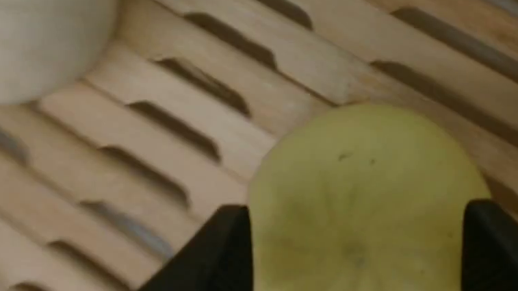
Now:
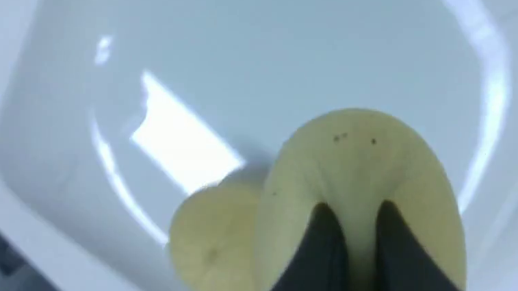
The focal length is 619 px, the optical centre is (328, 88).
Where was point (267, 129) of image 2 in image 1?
out of view
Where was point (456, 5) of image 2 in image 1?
out of view
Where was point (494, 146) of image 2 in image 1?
out of view
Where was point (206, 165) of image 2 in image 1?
out of view
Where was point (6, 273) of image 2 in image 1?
out of view
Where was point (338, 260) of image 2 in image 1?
on the gripper
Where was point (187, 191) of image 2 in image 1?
out of view
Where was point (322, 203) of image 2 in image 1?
on the gripper
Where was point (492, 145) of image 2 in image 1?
out of view
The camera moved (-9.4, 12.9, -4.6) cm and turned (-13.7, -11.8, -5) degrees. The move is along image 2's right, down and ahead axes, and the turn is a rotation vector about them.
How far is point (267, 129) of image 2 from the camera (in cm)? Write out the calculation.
Match in image 1: out of view, so can't triangulate
Depth ≈ 30.9 cm
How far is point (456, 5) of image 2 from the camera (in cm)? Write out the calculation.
Match in image 1: out of view, so can't triangulate
Depth ≈ 26.5 cm
